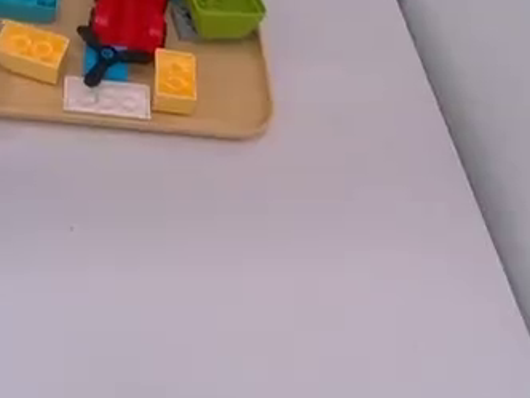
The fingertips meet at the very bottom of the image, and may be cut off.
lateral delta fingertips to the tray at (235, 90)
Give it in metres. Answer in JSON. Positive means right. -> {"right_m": -0.011}
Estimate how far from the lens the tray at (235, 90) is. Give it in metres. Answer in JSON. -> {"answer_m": 0.530}
